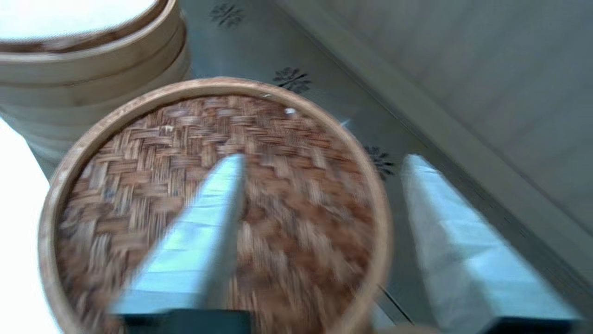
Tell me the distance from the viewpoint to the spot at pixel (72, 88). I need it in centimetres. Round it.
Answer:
around 30 cm
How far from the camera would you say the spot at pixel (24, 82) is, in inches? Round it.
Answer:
around 11 in
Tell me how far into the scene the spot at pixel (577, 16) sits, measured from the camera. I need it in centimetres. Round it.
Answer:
around 42 cm
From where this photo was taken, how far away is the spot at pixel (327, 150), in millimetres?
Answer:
around 301 mm
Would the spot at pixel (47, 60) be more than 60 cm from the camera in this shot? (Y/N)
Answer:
N
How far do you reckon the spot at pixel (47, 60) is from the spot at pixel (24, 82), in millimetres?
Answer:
around 37 mm
